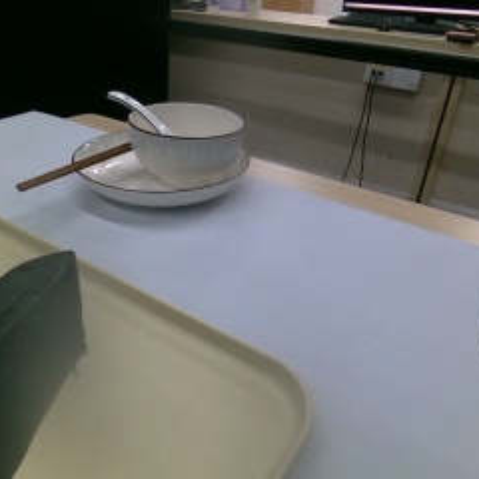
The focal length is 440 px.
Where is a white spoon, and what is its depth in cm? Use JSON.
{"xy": [114, 94], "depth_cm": 43.7}
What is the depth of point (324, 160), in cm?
166.0
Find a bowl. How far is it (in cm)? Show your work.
Position in the image: (188, 158)
Edges: (132, 144), (242, 144)
Apparent size = 242 - 132 = 110 px
True size ≈ 10.3 cm
Depth = focal length × true size / apparent size = 440 × 10.3 / 110 = 41.2 cm
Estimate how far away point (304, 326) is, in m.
0.288
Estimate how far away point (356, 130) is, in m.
1.552
